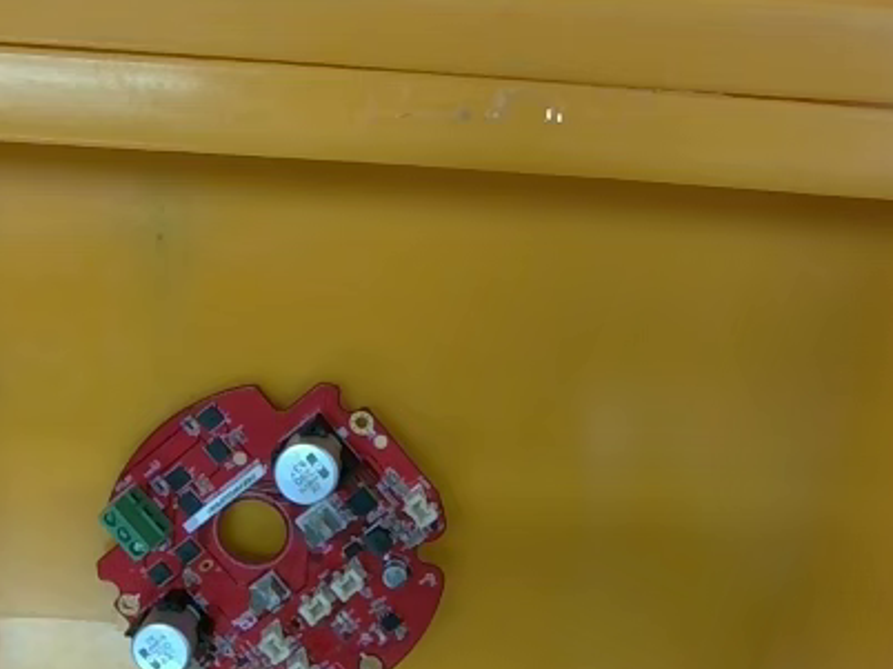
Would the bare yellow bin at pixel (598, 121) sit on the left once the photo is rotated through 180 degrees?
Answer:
yes
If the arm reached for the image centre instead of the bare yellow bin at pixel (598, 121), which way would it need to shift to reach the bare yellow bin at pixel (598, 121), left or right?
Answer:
right
